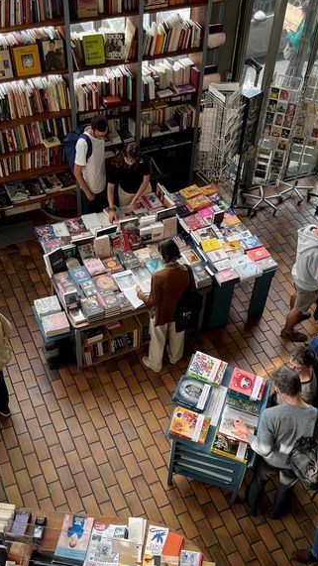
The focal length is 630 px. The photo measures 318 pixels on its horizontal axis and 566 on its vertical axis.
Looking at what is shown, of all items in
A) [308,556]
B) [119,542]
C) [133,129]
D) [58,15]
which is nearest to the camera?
[119,542]

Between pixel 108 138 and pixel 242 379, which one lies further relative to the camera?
pixel 108 138

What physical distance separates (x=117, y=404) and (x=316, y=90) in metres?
4.89

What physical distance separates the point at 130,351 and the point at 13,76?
330cm

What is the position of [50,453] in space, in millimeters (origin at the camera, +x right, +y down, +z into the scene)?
(-1066, 1668, 6131)

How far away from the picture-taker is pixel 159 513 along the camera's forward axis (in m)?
5.73

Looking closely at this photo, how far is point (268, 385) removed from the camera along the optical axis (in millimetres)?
5690

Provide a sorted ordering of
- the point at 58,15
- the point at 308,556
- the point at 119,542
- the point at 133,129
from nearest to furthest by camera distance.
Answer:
the point at 119,542
the point at 308,556
the point at 58,15
the point at 133,129

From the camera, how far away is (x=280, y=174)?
9.03 meters

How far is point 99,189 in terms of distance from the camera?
768cm

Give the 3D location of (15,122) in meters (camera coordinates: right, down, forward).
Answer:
(-1.67, -1.86, 7.33)

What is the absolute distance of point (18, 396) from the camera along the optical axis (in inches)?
258

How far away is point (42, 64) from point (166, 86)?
68.0 inches

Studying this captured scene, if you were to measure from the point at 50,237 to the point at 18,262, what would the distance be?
998 mm

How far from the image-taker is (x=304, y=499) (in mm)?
5917

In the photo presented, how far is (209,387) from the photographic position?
5644 millimetres

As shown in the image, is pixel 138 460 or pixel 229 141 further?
pixel 229 141

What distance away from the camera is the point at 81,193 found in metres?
8.12

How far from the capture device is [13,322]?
723cm

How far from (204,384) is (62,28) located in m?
4.22

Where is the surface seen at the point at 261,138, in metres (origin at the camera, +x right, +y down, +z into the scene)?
(1.40, -1.99, 8.67)

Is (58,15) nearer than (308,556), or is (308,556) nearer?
(308,556)

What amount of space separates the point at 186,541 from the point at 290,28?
6.17m
